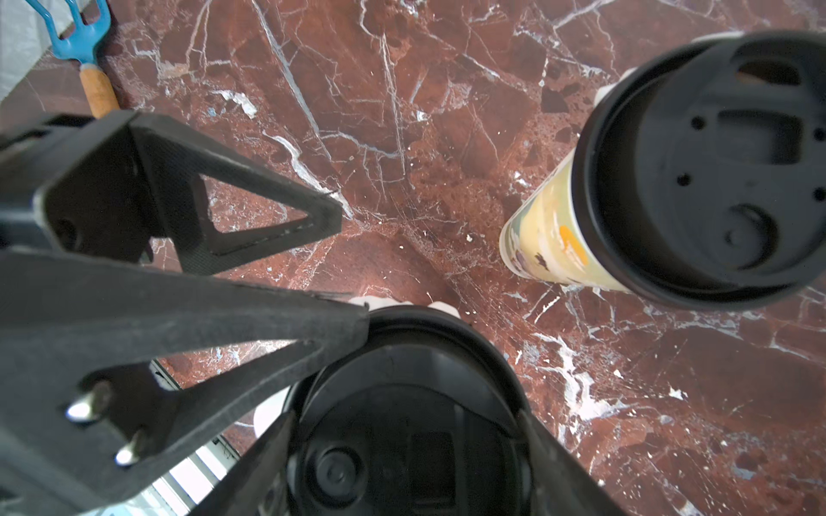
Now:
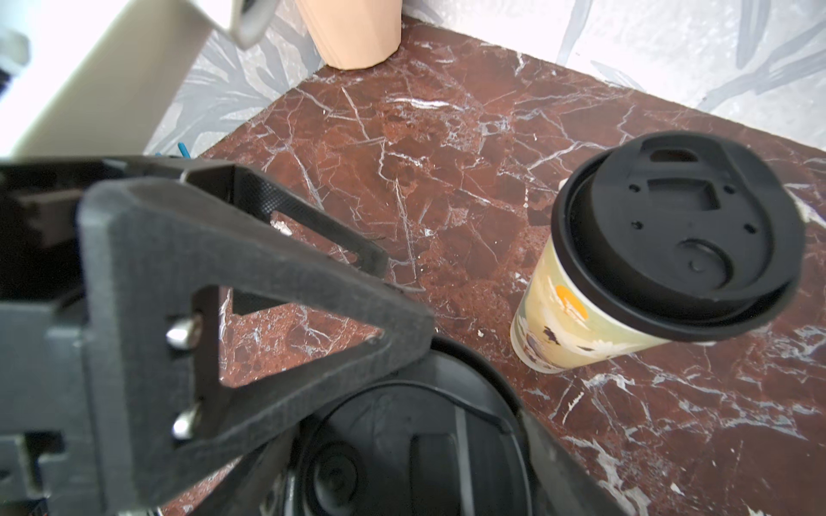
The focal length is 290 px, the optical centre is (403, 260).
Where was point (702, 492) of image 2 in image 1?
[638, 376]
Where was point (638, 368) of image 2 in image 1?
hidden
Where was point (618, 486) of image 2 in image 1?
[571, 371]
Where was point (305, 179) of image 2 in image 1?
[264, 29]
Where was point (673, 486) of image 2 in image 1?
[615, 372]
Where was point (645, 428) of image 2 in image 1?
[606, 328]
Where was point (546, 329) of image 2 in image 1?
[538, 256]
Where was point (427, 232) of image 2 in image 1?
[420, 116]
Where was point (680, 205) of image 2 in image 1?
[747, 151]
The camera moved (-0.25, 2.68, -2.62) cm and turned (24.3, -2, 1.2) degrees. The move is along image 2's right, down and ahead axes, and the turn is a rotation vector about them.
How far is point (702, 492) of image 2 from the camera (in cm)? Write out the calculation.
Match in image 1: (638, 376)
Lens distortion: small, but non-square pixels can throw off triangulation
Depth ≈ 21.5 cm
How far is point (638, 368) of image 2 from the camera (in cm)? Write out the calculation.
Match in image 1: hidden, so can't triangulate
Depth ≈ 25.6 cm
